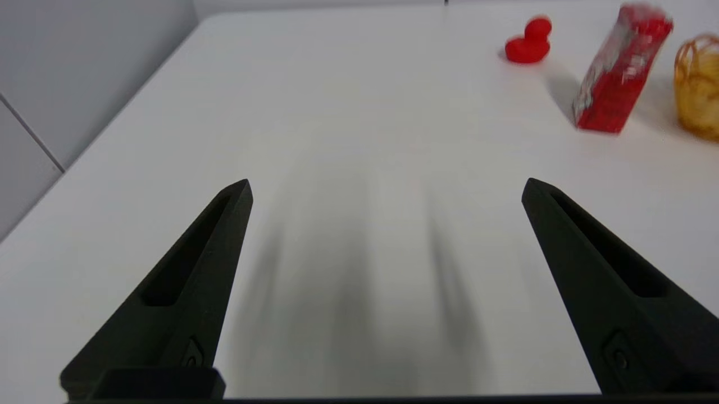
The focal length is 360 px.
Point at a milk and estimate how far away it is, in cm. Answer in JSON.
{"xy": [618, 70], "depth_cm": 26.7}
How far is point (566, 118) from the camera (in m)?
0.323
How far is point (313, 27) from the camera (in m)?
0.506
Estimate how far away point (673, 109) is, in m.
0.327
